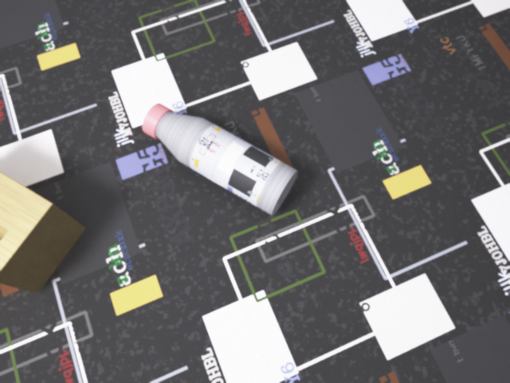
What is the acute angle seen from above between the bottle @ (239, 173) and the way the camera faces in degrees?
59
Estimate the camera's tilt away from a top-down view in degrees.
20
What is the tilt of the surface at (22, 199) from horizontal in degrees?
0
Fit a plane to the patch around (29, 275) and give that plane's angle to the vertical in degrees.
0
